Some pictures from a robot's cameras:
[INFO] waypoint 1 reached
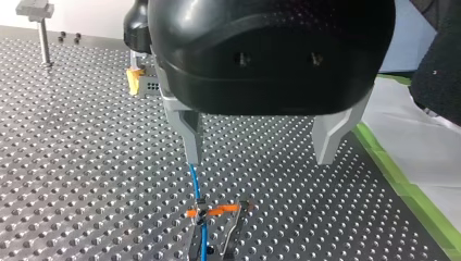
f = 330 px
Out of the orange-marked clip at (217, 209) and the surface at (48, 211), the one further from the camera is the surface at (48, 211).
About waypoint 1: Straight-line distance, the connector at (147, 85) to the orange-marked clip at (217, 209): 8 inches.
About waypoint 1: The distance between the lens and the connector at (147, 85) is 14 inches.
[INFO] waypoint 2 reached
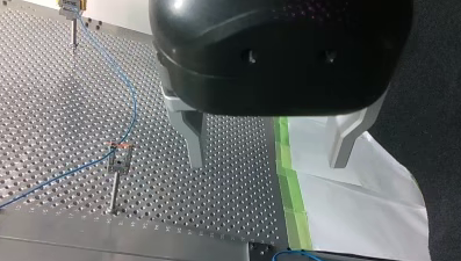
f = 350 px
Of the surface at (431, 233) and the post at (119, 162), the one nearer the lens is the post at (119, 162).
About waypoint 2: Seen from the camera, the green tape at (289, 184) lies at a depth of 31 inches.
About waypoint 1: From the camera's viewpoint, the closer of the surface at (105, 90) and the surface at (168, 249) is the surface at (168, 249).
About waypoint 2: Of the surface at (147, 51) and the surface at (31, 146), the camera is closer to the surface at (31, 146).
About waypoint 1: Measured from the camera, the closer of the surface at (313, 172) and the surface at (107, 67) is the surface at (313, 172).
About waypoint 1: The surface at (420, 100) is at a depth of 35 inches.
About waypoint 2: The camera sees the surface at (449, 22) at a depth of 33 inches.
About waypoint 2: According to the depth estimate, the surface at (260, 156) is 33 inches from the camera.
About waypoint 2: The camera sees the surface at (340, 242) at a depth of 28 inches.
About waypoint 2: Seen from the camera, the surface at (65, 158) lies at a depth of 26 inches.
